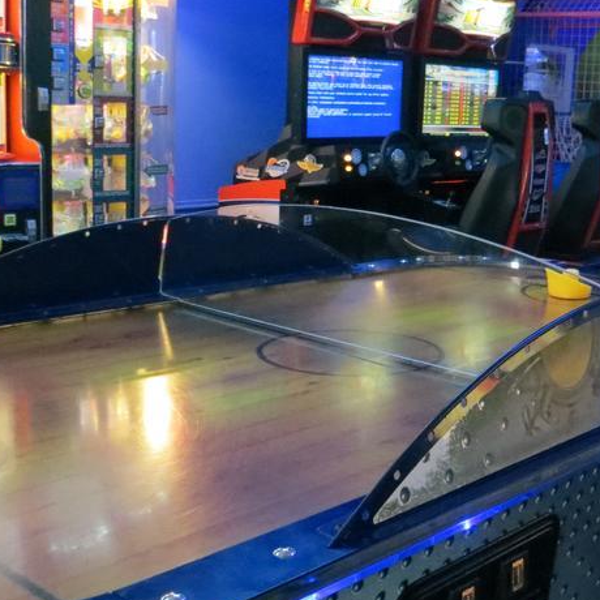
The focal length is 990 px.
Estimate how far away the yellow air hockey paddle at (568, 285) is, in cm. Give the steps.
Edges: (545, 283), (591, 287)
Actual size ≈ 9.8 cm
Size in pixels = √((591 − 545)² + (287 − 283)²) = 46 px
Distance from the camera = focal length × actual size ÷ size in pixels = 990 × 9.8 ÷ 46 = 210.9 cm
